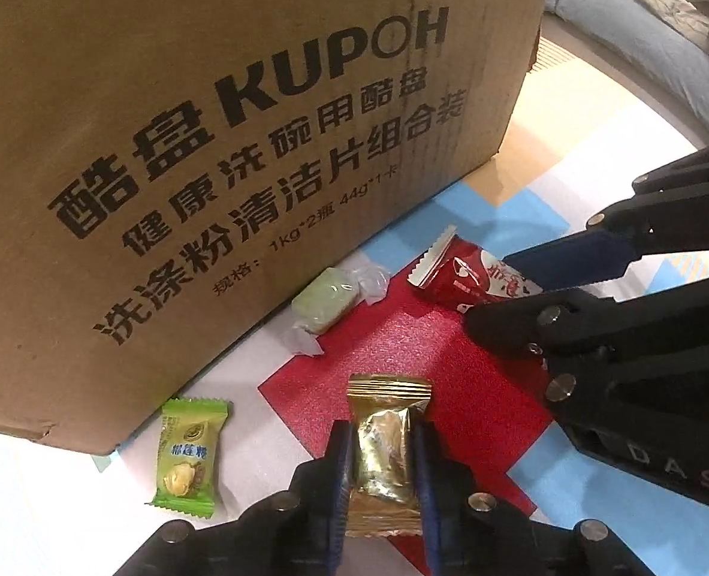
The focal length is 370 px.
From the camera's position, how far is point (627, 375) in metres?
0.05

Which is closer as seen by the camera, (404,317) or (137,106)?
(137,106)

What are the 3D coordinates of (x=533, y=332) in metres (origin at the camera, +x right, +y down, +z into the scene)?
(0.049, 0.011, 0.092)

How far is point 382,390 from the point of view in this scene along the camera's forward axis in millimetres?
123

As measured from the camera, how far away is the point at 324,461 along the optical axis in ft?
0.30

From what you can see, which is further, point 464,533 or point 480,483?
point 480,483

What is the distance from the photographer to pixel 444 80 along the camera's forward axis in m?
0.10

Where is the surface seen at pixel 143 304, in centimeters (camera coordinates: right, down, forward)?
(-5.5, 0.3, 8.5)

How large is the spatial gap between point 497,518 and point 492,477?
0.178 ft

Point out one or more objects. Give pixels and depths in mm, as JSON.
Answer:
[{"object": "gold candy", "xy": [385, 460], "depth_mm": 107}]

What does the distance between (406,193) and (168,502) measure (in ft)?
0.48

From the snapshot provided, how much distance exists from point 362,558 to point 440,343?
0.09 meters

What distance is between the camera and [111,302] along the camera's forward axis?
0.250 ft

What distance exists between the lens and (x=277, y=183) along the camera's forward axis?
92mm

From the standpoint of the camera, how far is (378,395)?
12.1cm

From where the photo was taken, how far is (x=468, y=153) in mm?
151

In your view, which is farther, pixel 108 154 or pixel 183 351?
pixel 183 351

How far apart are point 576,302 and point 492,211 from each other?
9.0 centimetres
